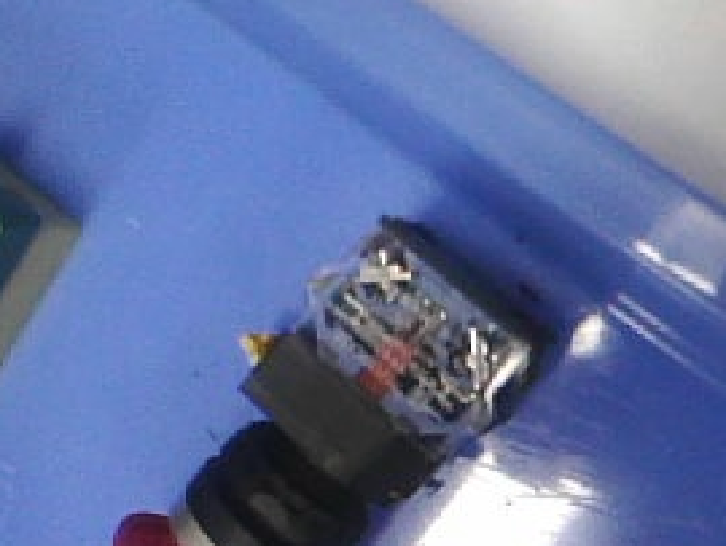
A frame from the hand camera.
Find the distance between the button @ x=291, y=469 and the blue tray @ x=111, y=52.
4 inches
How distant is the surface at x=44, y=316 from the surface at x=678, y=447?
5 inches
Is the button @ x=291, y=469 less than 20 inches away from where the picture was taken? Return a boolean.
true
